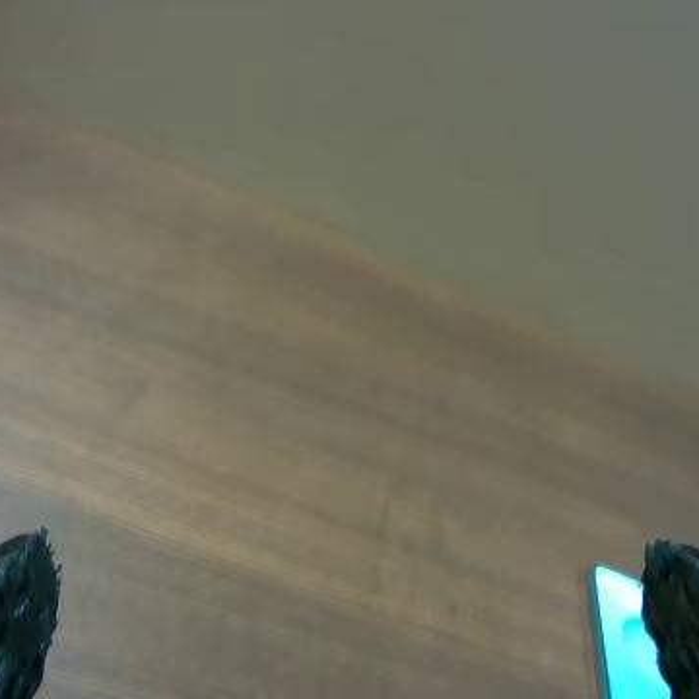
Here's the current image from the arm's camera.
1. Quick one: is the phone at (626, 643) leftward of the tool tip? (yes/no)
No
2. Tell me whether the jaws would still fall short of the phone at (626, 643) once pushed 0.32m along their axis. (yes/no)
No
